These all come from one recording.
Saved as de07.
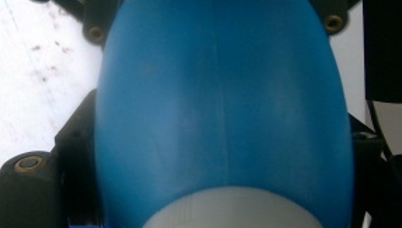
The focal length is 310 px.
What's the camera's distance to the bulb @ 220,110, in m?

0.065 m

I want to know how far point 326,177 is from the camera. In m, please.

0.068 m

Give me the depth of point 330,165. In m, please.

0.069 m

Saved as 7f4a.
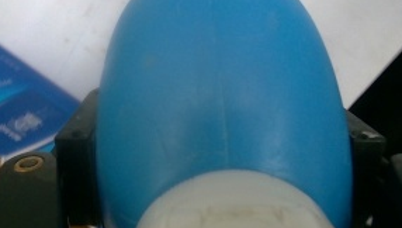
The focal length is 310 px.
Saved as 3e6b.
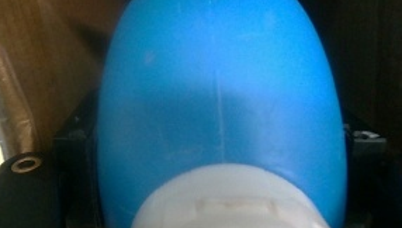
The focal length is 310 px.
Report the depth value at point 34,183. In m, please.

0.062 m

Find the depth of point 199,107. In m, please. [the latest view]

0.067 m

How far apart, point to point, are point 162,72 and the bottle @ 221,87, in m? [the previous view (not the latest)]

0.014 m

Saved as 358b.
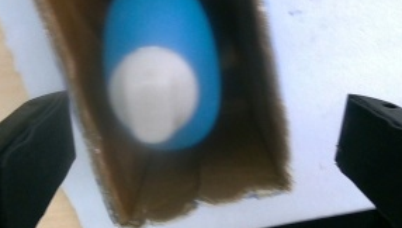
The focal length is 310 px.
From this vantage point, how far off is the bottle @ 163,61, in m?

0.124 m

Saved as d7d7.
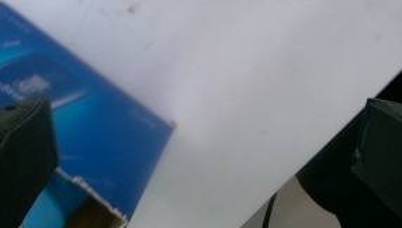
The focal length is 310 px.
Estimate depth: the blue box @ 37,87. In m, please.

0.235 m

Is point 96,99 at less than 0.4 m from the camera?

yep

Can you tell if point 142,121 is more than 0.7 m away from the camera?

nope

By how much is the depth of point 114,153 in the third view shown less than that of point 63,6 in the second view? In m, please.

0.255 m

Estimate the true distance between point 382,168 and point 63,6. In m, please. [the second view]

0.344 m

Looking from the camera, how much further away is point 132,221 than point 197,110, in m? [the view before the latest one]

0.023 m

